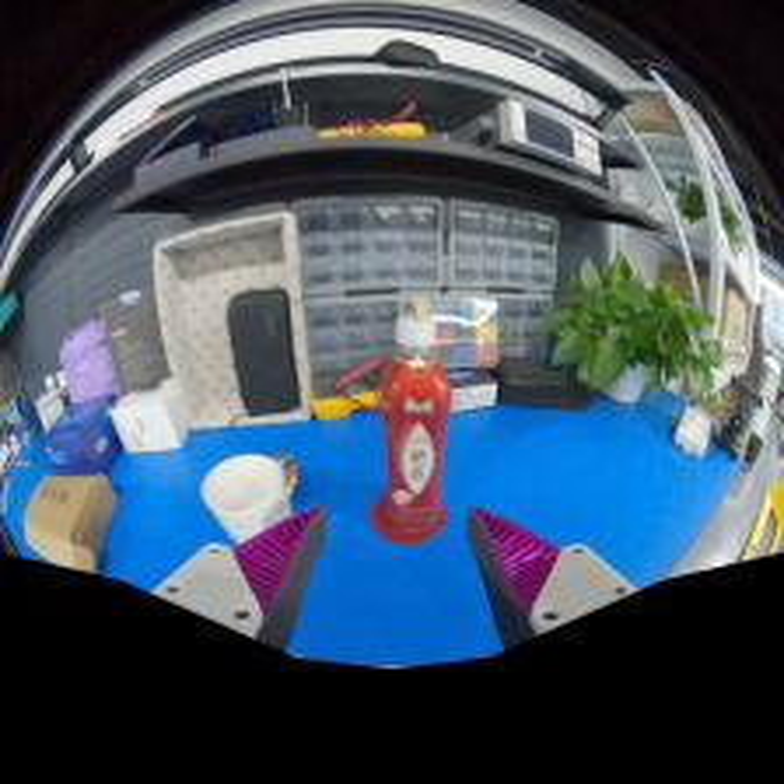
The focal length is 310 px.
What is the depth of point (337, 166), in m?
0.426
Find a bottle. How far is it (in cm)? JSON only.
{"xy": [414, 407], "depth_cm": 24.2}
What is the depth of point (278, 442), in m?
0.471
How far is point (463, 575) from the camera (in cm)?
26.0
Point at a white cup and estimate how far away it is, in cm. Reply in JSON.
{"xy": [250, 495], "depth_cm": 31.3}
